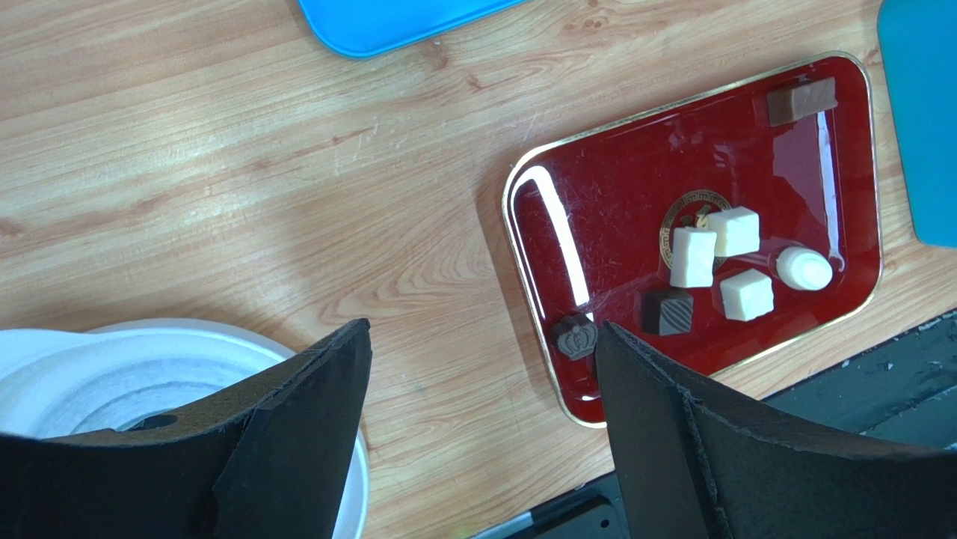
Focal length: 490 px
> Does the TCP fall short of the brown bar after 300 mm along its heading?
1. No
2. Yes
1.
> If the gripper were to line up with the brown bar, would it shift left or right?
1. right
2. left
1.
